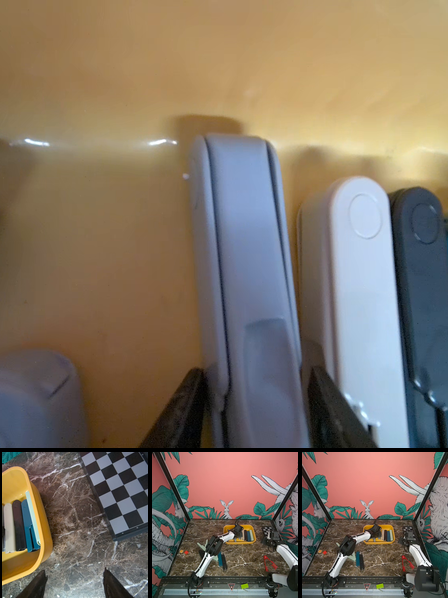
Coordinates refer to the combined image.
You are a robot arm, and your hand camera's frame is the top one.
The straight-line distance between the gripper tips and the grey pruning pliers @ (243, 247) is 0.05 m.
